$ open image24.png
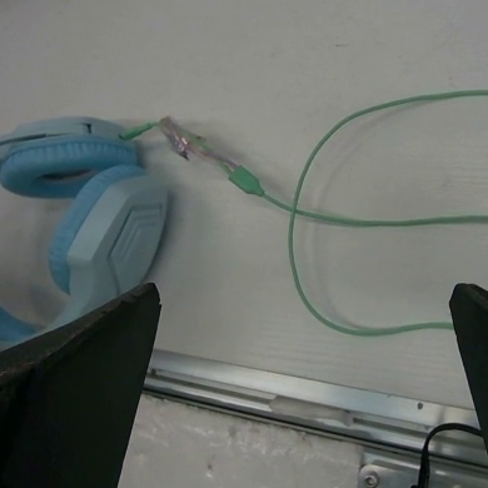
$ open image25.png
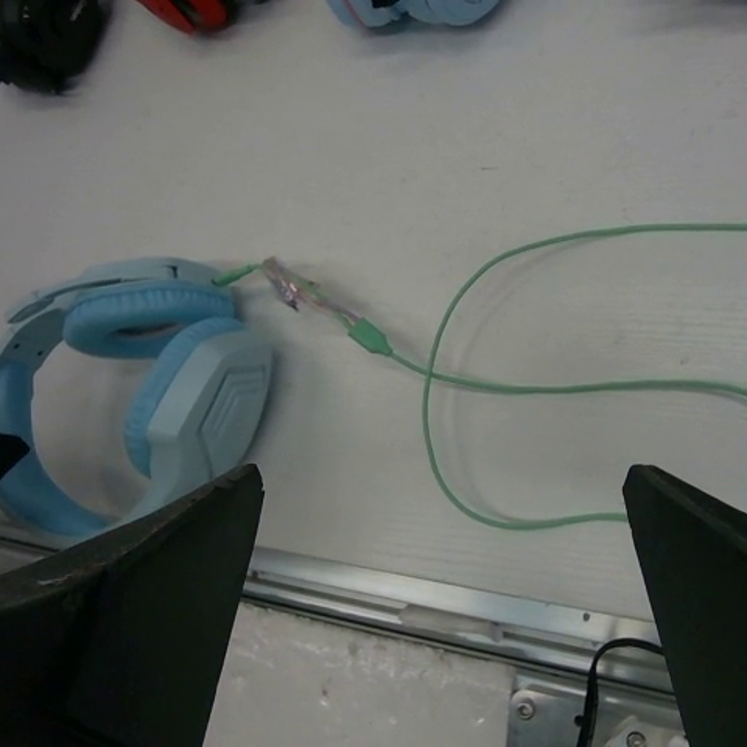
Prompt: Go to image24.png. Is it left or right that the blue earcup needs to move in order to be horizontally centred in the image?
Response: right

